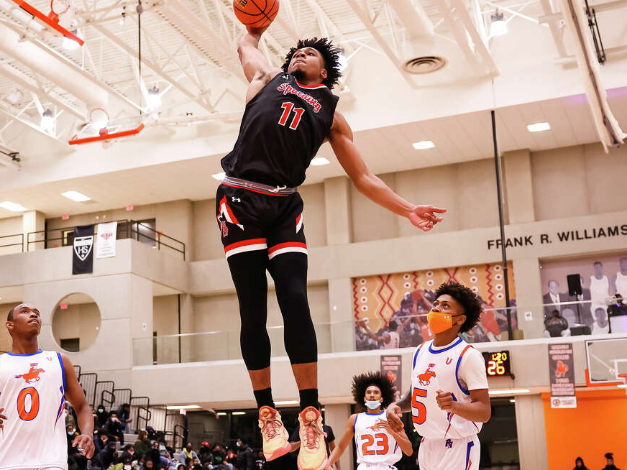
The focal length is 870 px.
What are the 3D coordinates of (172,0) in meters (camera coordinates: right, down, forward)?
(-2.98, -4.97, 18.35)

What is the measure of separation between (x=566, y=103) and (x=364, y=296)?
8.53 metres

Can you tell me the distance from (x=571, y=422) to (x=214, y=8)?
1397 cm

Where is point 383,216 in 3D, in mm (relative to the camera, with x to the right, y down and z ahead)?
(2204, -578, 27537)

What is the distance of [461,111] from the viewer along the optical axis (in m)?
22.4

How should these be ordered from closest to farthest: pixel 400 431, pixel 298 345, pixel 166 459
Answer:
pixel 298 345
pixel 400 431
pixel 166 459

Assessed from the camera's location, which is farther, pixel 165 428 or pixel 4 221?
pixel 4 221

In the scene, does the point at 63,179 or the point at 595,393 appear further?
the point at 63,179

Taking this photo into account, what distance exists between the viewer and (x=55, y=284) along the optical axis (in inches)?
1042

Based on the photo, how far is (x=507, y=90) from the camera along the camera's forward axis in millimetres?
22231

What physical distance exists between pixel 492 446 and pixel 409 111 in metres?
9.15

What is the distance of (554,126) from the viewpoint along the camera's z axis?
2388 centimetres

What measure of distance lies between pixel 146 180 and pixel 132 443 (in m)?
8.62

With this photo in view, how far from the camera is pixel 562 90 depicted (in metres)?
21.6

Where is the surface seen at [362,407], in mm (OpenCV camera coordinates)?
(618, 2196, 11181)

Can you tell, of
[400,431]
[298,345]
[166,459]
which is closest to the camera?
[298,345]

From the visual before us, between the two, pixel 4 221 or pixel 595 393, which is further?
pixel 4 221

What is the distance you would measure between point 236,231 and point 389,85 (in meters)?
20.1

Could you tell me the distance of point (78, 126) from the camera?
25298 millimetres

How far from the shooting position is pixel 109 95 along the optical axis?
83.9 ft

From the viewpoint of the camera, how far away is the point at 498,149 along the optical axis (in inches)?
988

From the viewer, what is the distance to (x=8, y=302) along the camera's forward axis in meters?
30.6

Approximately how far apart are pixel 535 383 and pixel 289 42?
10.8 meters
